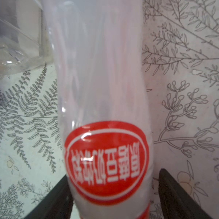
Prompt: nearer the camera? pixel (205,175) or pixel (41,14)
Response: pixel (205,175)

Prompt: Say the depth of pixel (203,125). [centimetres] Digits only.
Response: 8.9

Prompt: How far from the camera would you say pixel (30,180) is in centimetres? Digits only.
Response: 13.4

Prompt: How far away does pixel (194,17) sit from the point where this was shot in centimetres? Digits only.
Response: 9.1

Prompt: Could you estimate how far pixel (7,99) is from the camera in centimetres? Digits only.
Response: 14.4

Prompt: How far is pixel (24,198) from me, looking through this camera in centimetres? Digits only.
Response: 13.6

